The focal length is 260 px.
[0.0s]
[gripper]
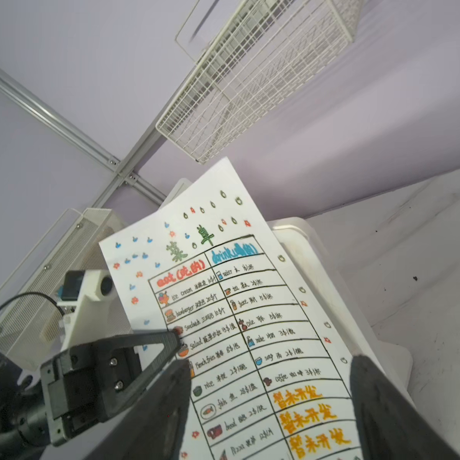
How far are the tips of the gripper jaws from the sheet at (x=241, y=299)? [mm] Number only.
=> 150
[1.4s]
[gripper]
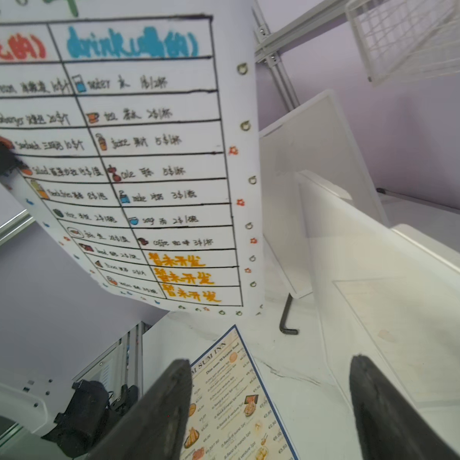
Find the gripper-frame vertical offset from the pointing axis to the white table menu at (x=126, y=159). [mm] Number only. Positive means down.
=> -49
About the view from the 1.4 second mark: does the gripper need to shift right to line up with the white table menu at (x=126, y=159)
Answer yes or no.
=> No
